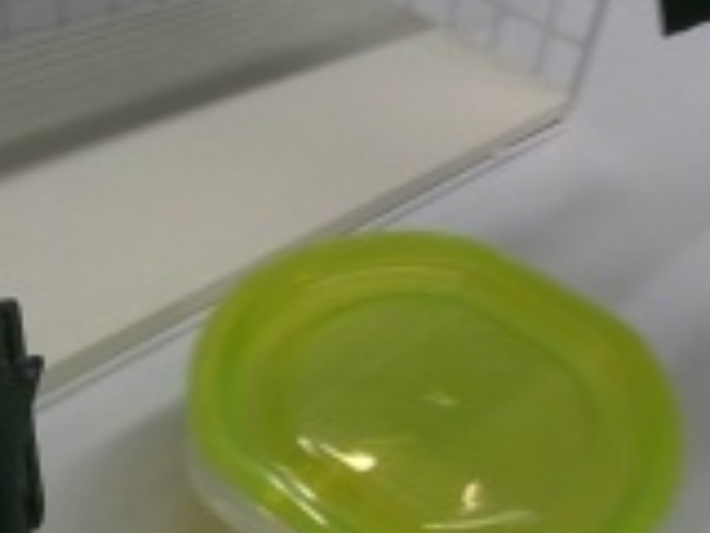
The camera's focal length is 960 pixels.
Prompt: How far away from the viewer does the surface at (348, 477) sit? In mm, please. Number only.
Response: 189

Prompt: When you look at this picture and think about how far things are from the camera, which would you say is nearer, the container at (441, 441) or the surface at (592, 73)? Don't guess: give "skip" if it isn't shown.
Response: container at (441, 441)

